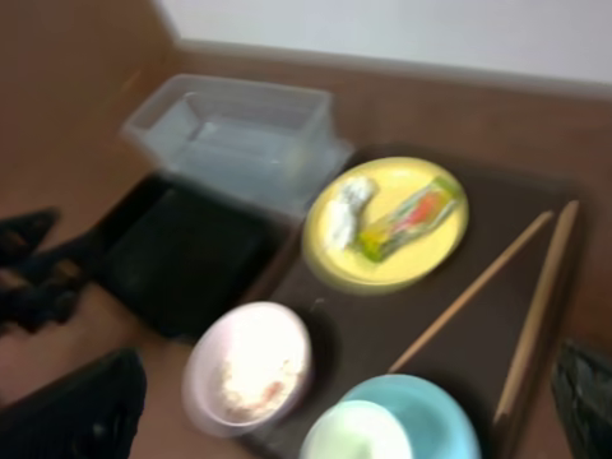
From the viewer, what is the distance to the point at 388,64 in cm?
68.7

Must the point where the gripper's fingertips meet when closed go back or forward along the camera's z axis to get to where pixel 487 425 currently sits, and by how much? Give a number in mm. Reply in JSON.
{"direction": "forward", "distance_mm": 243}

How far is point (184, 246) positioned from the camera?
0.59 metres

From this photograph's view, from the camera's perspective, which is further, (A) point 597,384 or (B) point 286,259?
(B) point 286,259

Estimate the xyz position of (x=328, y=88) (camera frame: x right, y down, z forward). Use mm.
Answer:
(39, -240, 702)

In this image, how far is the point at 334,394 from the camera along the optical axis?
1.314 ft

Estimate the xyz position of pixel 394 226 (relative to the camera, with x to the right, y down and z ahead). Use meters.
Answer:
(0.105, -0.004, 0.481)

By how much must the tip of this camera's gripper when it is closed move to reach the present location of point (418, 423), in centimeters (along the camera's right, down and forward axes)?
(8.3, 12.2, 23.2)

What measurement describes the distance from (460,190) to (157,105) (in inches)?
18.90

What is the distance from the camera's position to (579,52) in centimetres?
49.3

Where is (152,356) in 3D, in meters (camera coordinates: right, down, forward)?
(-0.180, 0.150, 0.506)

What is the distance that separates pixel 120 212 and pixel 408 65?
1.666ft

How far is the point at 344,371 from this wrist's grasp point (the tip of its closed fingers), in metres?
0.33

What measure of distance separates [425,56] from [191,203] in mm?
429

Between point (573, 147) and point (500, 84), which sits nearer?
point (573, 147)

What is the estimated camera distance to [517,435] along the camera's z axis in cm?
32.8

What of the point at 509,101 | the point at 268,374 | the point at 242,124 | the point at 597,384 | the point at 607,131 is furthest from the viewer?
the point at 242,124

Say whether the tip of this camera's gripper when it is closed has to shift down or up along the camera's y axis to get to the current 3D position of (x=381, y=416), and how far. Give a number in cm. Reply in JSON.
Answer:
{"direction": "down", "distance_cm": 11.0}

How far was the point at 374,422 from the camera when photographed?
321 millimetres

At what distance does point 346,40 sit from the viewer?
0.71 meters

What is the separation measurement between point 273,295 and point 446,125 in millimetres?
329

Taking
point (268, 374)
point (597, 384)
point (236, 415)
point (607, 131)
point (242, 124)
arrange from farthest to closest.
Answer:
point (242, 124) > point (607, 131) > point (268, 374) > point (236, 415) > point (597, 384)

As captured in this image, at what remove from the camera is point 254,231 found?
0.56 m

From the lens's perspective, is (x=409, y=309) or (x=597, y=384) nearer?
(x=597, y=384)

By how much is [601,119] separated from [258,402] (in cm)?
51.4

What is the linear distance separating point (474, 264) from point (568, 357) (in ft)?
1.19

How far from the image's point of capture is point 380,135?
0.59m
